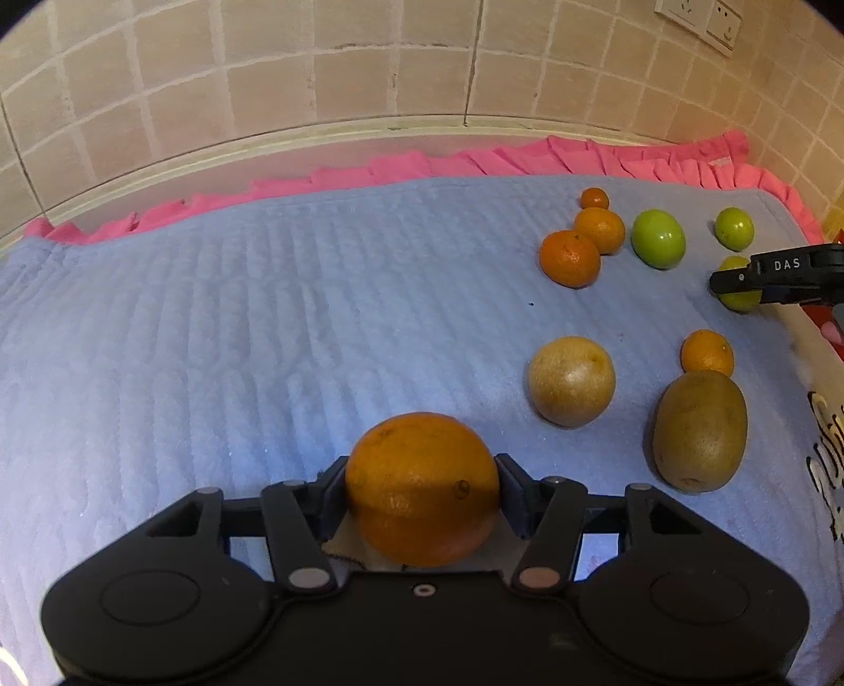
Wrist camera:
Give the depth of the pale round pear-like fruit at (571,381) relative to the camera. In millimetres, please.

167 millimetres

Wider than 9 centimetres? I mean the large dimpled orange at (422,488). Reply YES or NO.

NO

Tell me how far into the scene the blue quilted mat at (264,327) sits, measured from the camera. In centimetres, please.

20.0 centimetres

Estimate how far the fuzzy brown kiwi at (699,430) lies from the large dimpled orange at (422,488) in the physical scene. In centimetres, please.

13.7 centimetres

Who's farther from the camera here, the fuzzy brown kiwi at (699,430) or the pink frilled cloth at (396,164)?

the pink frilled cloth

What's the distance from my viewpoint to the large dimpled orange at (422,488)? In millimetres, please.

111 millimetres

